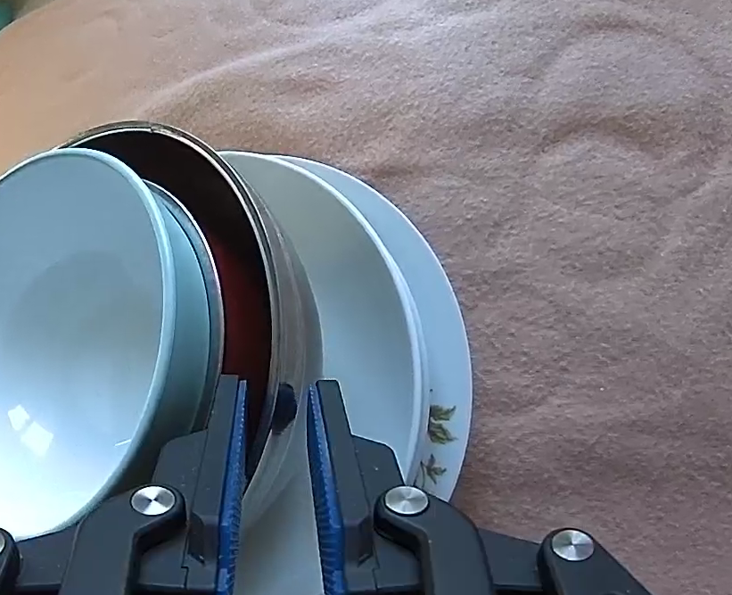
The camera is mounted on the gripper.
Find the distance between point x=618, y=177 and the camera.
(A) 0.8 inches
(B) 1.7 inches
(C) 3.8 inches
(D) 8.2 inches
D

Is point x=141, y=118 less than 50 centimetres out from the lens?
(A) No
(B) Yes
B

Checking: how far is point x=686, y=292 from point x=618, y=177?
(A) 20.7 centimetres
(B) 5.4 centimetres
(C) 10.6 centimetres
B

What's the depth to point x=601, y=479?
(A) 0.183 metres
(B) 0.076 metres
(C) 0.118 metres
A

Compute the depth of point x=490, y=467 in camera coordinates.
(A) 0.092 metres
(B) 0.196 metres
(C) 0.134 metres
B

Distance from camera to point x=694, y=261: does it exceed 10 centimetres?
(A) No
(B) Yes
B

